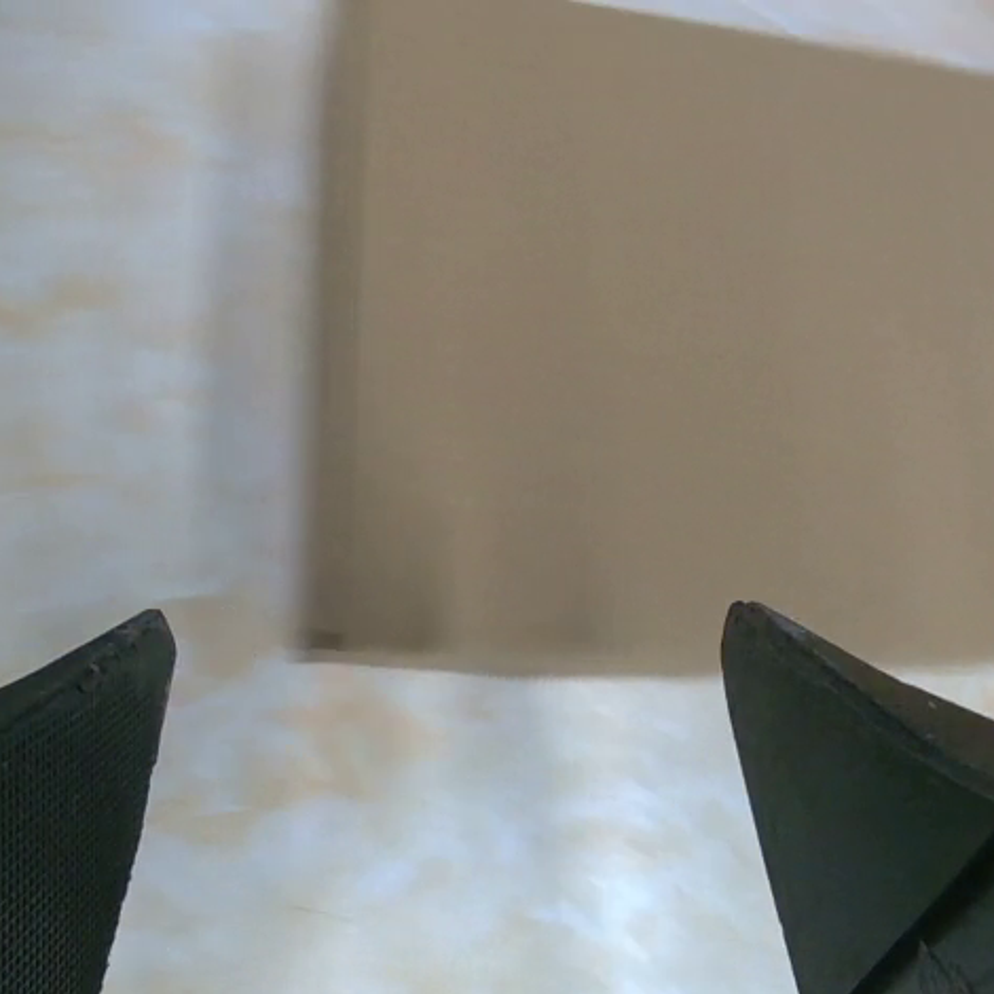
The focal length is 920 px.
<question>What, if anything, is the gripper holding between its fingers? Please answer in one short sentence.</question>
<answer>The gripper is not holding anything.</answer>
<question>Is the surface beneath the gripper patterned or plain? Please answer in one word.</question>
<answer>Patterned</answer>
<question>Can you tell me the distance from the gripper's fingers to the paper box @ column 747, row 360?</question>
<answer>13.9cm.</answer>
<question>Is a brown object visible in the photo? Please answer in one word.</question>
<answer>Yes</answer>
